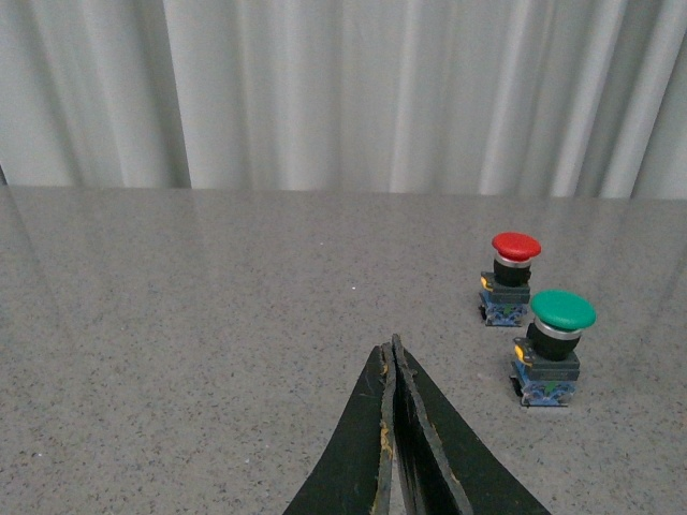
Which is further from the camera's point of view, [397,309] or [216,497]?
[397,309]

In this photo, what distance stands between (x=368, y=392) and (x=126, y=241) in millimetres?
510

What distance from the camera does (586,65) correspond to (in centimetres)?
58.4

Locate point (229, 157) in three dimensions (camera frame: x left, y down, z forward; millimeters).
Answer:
(179, -167, 669)

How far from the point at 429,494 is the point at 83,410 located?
296 mm

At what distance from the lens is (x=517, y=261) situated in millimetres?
339

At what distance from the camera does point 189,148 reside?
0.647 meters

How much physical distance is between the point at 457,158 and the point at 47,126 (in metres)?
0.629

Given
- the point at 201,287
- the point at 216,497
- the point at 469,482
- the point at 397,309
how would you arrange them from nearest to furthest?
the point at 469,482 < the point at 216,497 < the point at 397,309 < the point at 201,287

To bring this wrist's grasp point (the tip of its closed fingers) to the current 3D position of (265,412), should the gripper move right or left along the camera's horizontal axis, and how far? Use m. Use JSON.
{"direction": "left", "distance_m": 0.062}

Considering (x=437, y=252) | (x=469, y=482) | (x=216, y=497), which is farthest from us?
(x=437, y=252)

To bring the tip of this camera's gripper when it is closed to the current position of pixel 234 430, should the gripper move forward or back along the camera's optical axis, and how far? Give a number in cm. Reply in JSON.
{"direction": "forward", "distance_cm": 17.1}

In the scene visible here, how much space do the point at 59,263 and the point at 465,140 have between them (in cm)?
55.9

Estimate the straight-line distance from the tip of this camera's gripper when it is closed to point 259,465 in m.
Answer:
0.189

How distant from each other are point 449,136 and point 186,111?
15.38 inches

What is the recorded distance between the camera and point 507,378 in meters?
0.318

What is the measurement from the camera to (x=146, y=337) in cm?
35.4

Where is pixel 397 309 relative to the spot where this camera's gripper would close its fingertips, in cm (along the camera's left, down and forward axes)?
(-4.0, 2.4, 29.3)

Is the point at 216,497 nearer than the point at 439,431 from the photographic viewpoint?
No

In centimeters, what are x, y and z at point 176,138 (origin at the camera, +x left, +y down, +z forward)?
(26.3, -19.7, 67.3)

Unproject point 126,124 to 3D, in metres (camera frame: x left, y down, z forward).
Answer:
(0.324, -0.207, 0.634)

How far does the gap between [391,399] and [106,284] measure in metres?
0.425

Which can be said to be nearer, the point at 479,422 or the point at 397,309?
the point at 479,422

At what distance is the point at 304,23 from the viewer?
22.27 inches

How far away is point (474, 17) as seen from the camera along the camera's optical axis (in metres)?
0.571

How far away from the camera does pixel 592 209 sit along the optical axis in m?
0.631

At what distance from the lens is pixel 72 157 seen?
687 mm
